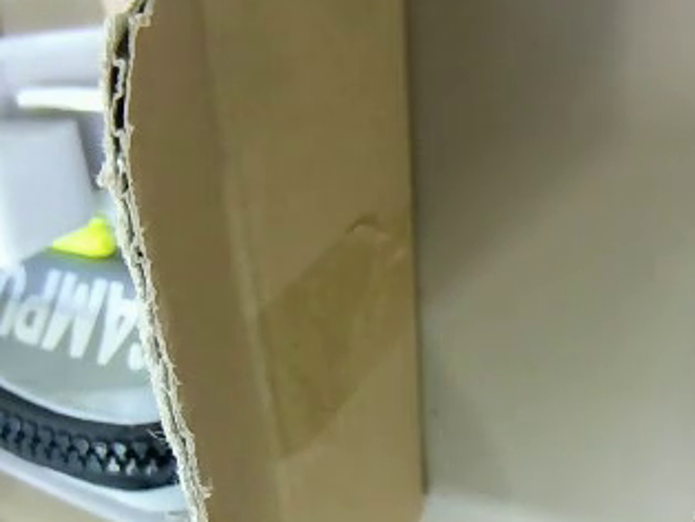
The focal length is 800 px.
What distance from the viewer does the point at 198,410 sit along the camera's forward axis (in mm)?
164

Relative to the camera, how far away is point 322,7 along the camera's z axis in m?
0.214

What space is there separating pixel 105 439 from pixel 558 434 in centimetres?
19.6

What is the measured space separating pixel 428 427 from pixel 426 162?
118 millimetres

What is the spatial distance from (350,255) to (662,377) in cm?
12.0

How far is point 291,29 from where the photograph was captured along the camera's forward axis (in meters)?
0.203

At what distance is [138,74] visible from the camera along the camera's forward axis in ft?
0.483

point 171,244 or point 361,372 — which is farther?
point 361,372

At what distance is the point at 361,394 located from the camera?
27.6cm

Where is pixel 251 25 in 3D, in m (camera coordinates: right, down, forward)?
(-0.023, -0.056, 0.187)

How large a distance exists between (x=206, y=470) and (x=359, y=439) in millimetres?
121

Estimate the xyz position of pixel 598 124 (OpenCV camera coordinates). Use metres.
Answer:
(0.079, -0.045, 0.249)

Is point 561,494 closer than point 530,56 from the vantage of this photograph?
No

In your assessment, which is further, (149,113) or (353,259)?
(353,259)

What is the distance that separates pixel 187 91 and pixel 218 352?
5.8 centimetres

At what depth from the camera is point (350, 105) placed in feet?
0.780

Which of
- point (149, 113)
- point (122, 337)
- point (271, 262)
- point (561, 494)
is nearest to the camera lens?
point (149, 113)

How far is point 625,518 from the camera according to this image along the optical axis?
30.3 cm

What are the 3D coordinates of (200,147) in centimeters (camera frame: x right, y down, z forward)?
(-3.2, -2.5, 17.3)

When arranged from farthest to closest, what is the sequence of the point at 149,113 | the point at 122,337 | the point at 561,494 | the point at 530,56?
1. the point at 122,337
2. the point at 561,494
3. the point at 530,56
4. the point at 149,113

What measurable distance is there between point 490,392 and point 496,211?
77mm

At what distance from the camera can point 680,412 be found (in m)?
0.273

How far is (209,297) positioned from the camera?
6.95 inches
